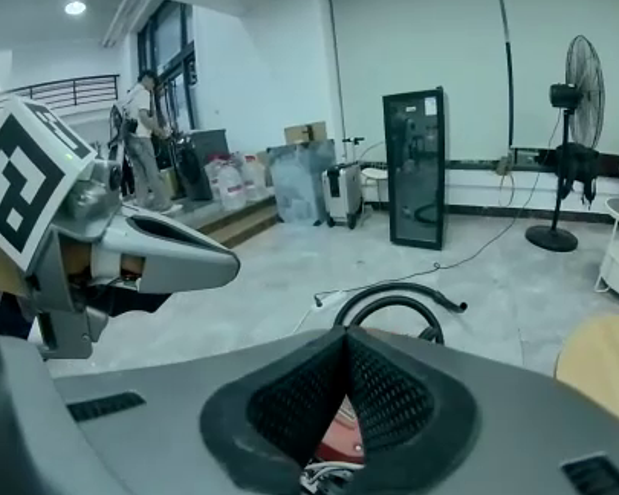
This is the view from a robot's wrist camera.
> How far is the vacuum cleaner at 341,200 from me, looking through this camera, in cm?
About 197.5 centimeters
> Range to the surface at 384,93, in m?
About 1.959 meters
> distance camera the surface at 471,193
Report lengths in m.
About 1.755 meters
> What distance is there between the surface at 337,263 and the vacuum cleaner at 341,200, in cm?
About 65.5 centimeters
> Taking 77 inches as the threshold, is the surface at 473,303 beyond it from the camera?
No
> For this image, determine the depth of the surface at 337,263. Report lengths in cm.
About 159.2 centimeters
